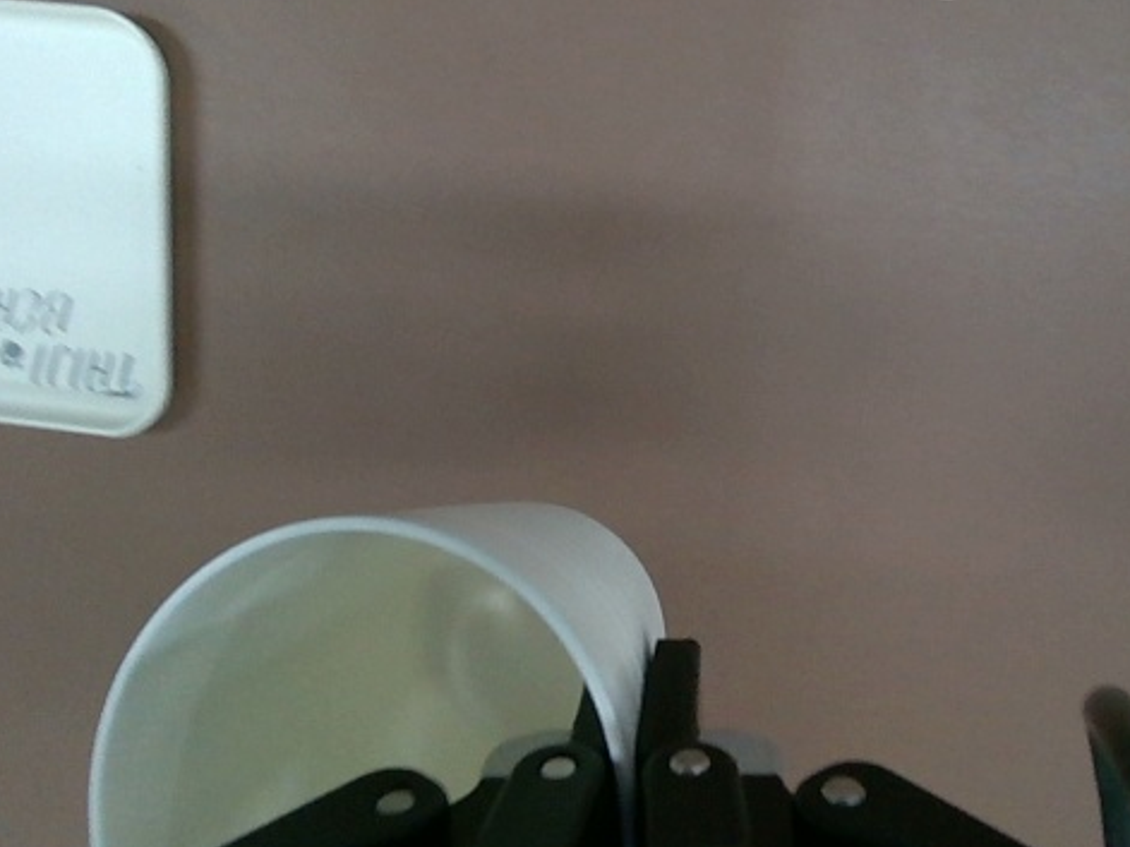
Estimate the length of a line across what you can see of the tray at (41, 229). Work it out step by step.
Real size ≈ 22.3 cm
Edge pixels: (53, 3), (53, 428)
Size in pixels = 428 − 3 = 425 px
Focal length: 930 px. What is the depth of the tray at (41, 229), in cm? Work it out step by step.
Distance from the camera = focal length × real size ÷ size in pixels = 930 × 22.3 ÷ 425 = 48.8 cm
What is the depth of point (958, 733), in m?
0.487
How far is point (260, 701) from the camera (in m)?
0.152
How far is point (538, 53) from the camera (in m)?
0.447
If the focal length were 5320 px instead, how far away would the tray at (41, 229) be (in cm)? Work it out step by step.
Distance from the camera = focal length × real size ÷ size in pixels = 5320 × 22.3 ÷ 425 = 279.1 cm
